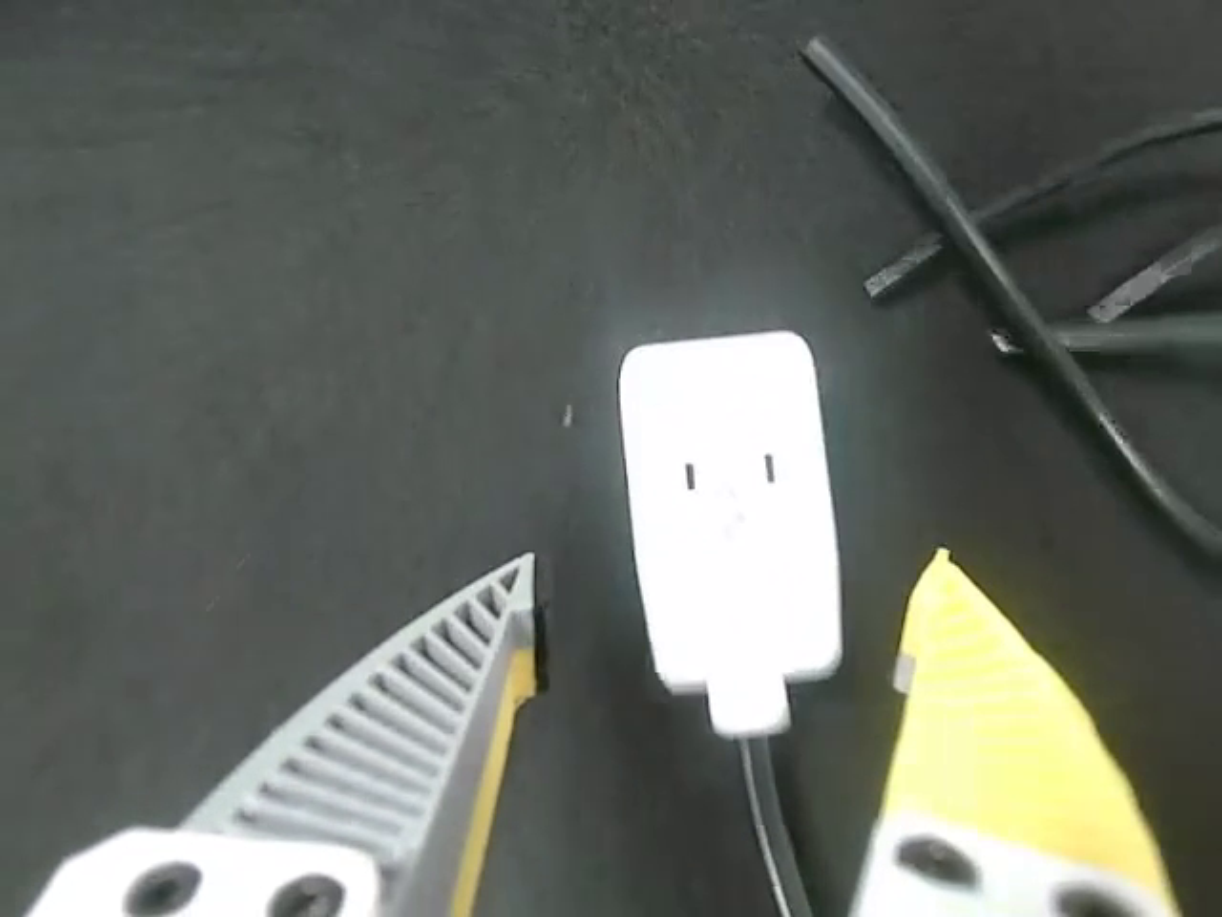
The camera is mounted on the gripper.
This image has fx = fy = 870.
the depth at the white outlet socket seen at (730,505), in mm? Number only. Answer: 122
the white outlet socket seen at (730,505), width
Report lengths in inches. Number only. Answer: 1.1
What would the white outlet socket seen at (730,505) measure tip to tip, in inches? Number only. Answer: 2.2
